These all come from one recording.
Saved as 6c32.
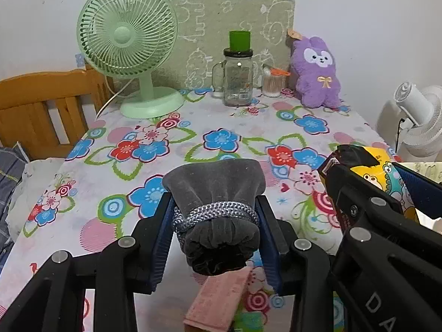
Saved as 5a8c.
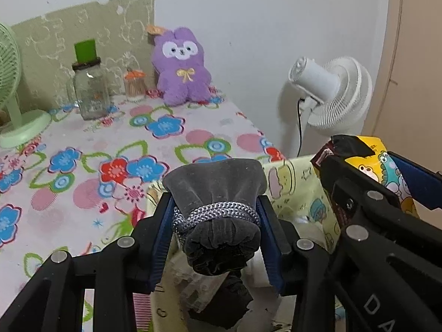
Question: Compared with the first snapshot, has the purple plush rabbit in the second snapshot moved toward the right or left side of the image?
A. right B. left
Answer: B. left

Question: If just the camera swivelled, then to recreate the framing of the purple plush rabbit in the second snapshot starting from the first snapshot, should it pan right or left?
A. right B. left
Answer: A. right

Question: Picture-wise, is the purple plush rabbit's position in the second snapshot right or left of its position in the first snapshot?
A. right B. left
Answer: B. left

